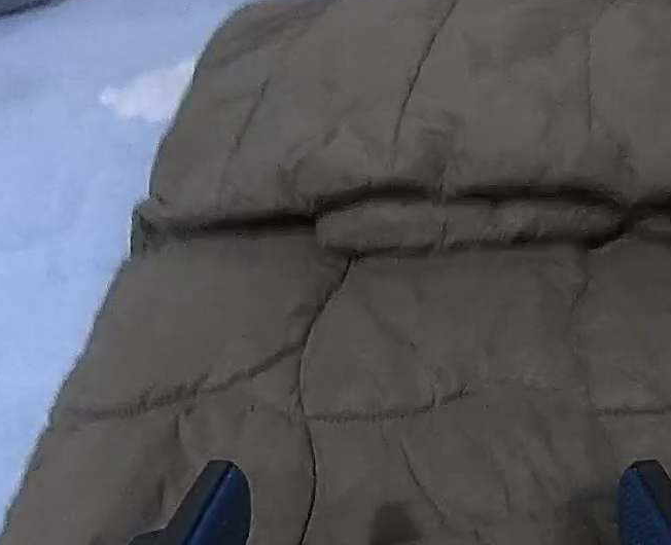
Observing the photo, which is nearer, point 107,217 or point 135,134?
point 107,217

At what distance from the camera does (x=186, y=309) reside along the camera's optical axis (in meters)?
0.246

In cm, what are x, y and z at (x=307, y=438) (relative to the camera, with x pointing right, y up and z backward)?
(-1.0, -5.4, -20.3)

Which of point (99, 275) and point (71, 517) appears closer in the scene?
point (71, 517)

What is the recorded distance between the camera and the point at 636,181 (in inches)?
8.35

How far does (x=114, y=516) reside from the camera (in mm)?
188

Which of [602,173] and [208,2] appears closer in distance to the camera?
[602,173]

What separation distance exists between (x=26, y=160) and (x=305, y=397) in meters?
0.325

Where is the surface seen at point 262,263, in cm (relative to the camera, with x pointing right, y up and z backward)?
(-2.9, 0.4, -25.6)

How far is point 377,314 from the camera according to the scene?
0.231 meters

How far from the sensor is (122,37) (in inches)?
21.37

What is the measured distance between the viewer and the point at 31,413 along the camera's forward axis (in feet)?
0.872

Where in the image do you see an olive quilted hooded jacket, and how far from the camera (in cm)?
(543, 334), 21.3 cm

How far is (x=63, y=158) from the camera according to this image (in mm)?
408

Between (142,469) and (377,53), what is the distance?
0.656ft

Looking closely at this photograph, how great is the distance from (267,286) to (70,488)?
10.7 centimetres

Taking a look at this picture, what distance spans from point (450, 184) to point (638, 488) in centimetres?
15.1

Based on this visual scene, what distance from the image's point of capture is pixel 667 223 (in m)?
0.225
